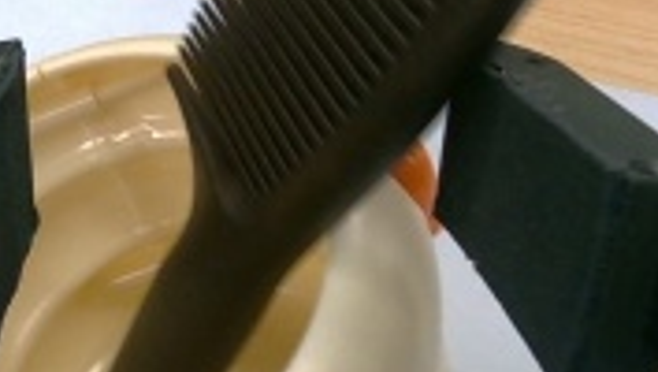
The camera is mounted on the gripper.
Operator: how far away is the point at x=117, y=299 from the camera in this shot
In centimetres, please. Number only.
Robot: 20.1
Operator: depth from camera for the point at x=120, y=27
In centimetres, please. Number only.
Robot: 29.6
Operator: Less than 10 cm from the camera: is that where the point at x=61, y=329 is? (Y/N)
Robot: N.
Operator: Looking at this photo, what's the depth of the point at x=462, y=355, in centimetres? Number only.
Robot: 20.9
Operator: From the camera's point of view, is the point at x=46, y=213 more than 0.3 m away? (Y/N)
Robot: N.
